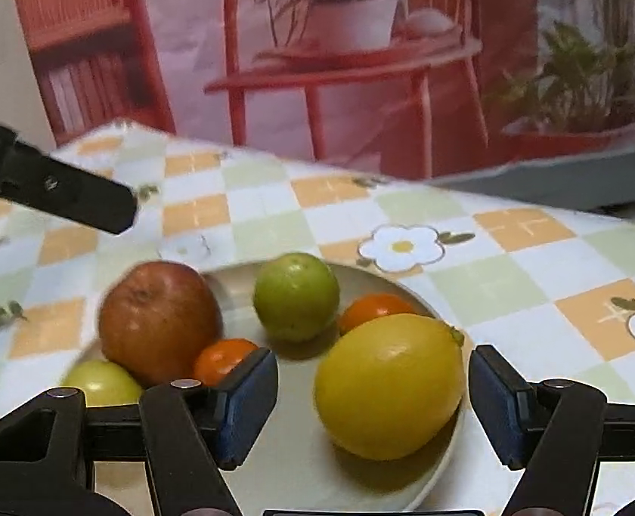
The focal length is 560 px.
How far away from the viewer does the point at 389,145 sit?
96.2 cm

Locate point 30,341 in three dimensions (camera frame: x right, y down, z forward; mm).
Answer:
(-191, 57, 338)

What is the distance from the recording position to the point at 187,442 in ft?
0.27

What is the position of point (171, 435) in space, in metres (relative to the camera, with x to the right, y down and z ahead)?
(-0.023, 0.028, 0.083)

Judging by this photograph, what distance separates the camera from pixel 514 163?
101.8 cm

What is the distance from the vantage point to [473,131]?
0.97 m

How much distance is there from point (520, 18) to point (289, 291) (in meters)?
0.81

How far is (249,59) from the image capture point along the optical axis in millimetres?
847

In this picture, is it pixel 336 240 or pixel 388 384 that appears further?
pixel 336 240

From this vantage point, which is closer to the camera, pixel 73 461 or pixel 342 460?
pixel 73 461

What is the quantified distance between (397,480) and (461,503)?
28 millimetres

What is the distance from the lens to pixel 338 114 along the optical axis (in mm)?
920

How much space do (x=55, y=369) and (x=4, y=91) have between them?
1027 mm

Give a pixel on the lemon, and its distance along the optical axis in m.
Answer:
(390, 384), 0.204 m

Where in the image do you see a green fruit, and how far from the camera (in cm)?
[297, 295], 27.8 cm

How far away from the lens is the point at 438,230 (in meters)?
0.38

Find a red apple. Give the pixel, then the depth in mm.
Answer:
[159,321], 257 mm

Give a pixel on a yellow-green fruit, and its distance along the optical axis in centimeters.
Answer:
(101, 382), 23.2 centimeters

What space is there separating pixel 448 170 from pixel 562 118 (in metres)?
0.25

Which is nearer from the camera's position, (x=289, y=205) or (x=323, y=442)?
(x=323, y=442)

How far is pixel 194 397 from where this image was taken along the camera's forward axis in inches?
4.15
